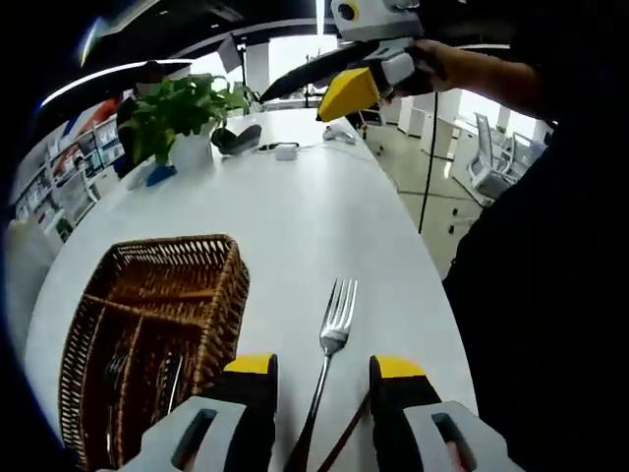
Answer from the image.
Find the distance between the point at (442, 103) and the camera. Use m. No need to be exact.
The point at (442, 103) is at a depth of 2.52 m.

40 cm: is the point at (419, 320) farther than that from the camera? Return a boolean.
false

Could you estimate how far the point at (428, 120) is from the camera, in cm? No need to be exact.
In camera coordinates, the point at (428, 120) has a depth of 244 cm.

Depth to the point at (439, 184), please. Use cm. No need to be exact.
The camera sees the point at (439, 184) at a depth of 200 cm.

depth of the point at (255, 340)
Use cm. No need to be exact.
The camera sees the point at (255, 340) at a depth of 18 cm.

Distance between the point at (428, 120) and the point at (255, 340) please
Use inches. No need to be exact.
Measured in 3D, the distance from the point at (428, 120) to the point at (255, 340) is 140 in.

